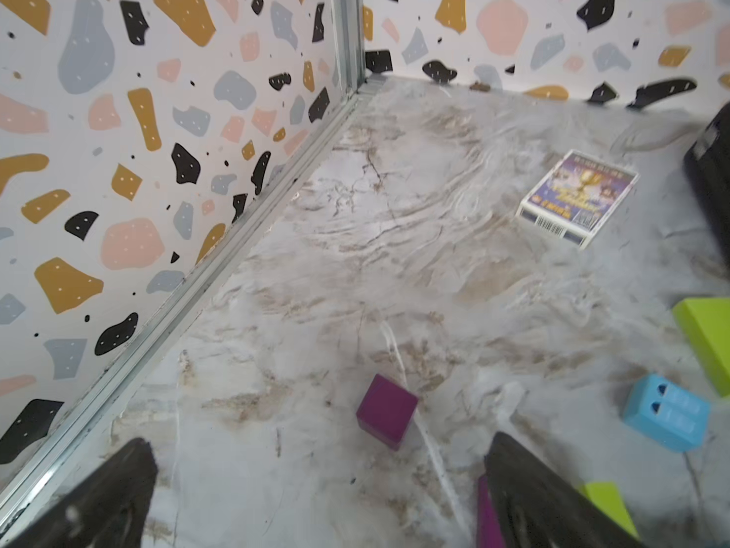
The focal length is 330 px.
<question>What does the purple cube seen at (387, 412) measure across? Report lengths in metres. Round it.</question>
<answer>0.03 m.</answer>
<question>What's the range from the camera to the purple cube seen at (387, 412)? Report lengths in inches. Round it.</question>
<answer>8 in.</answer>
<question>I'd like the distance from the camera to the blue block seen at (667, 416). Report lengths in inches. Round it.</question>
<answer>7 in.</answer>
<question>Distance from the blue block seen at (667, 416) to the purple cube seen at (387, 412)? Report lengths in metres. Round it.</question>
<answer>0.16 m.</answer>
